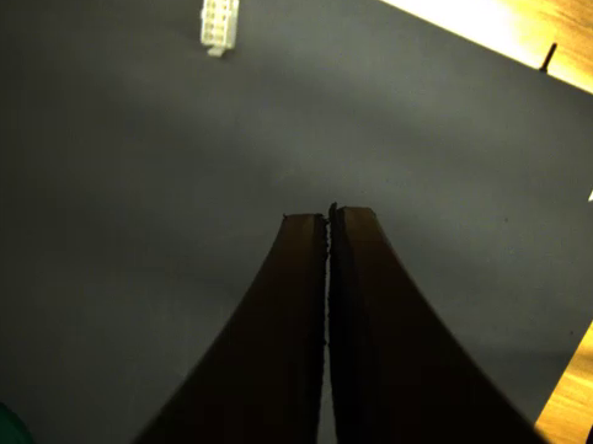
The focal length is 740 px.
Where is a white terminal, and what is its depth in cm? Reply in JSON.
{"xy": [222, 0], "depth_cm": 27.0}
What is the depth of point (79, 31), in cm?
27.1
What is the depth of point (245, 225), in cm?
28.6
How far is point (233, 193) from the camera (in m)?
0.28
